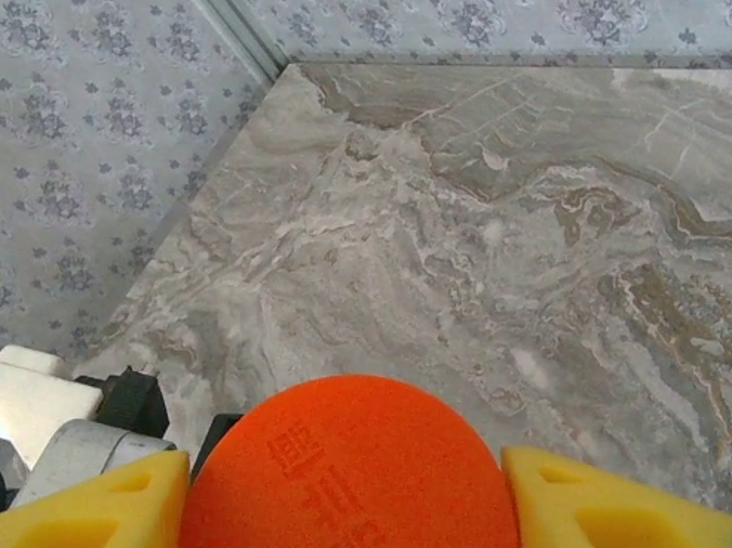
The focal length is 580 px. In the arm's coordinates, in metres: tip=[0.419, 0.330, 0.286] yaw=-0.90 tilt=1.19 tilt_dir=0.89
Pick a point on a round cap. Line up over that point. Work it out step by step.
Round cap: pixel (351, 492)
Going straight down, the gripper lands at: (344, 481)
Gap right in the image: about 0.007 m
Gap up in the image: about -0.006 m
Image right, in the arm's axes = (cos(yaw), sin(yaw)) = (cos(-0.90), sin(-0.90)) = (0.622, -0.783)
Image up, in the arm's axes = (-sin(yaw), cos(yaw)) = (0.783, 0.622)
Move = gap right * image right + gap up * image up = 0.007 * (0.622, -0.783) + (-0.006) * (0.783, 0.622) = (0.000, -0.009) m
Target = tip + move = (0.419, 0.330) + (0.000, -0.009) = (0.419, 0.321) m
Distance to move = sqrt(0.000^2 + (-0.009)^2) = 0.009 m
Lined up before the move (within 0.02 m)? 0.009 < 0.02, so yes
